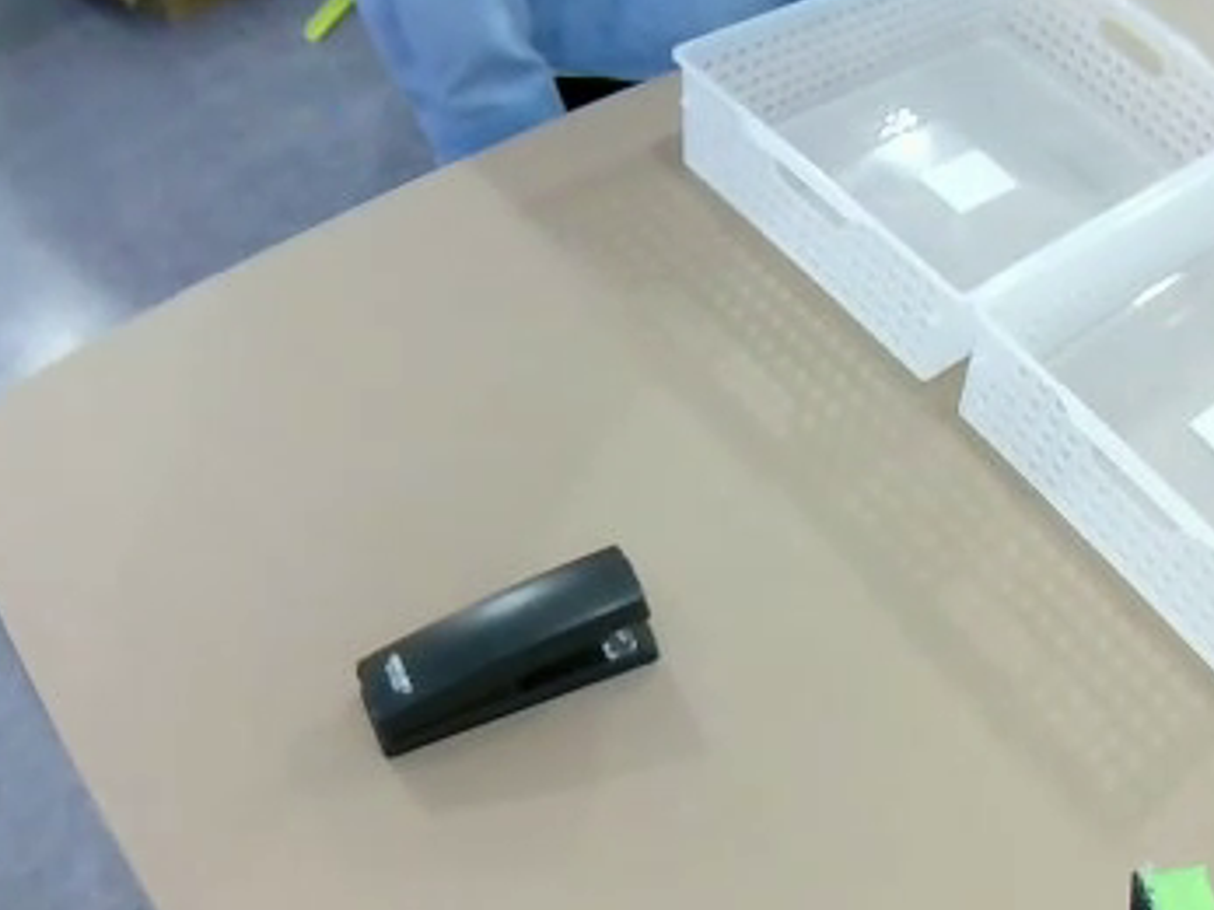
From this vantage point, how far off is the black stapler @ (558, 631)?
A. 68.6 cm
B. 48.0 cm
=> B.
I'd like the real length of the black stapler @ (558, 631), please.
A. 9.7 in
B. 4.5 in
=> B.
